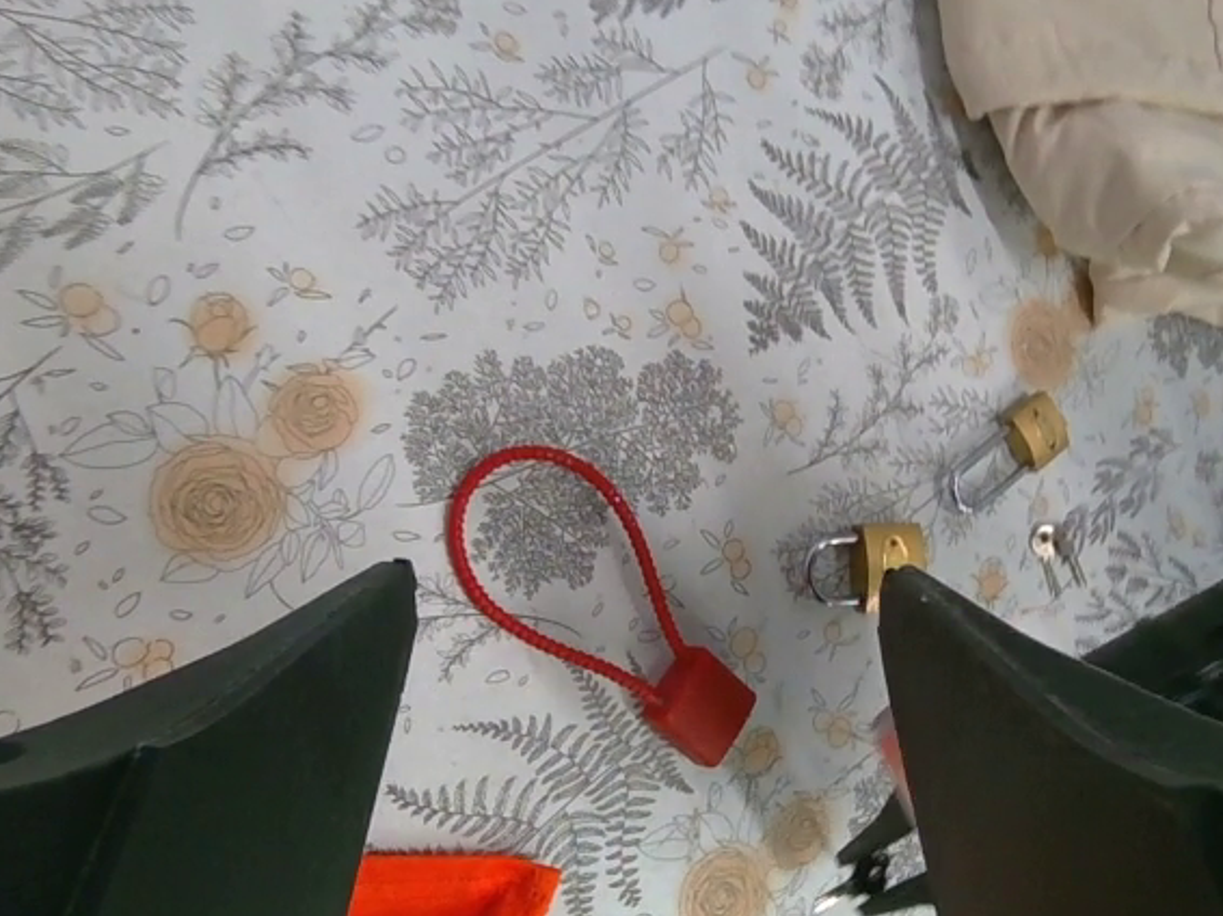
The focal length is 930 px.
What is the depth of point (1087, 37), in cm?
40.1
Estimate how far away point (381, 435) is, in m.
0.314
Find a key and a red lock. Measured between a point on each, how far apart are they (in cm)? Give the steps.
Key: at (1042, 530), depth ≈ 44.2 cm
Red lock: at (705, 703), depth ≈ 34.0 cm
Difference across the image ≈ 17.5 cm
Depth difference = 44.2 - 34.0 = 10.2 cm
Total distance = sqrt(difference across the image^2 + depth difference^2) = sqrt(17.5^2 + 10.2^2) = 20.3 cm
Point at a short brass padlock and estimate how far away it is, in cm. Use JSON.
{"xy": [1036, 430], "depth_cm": 42.9}
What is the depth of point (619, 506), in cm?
33.2
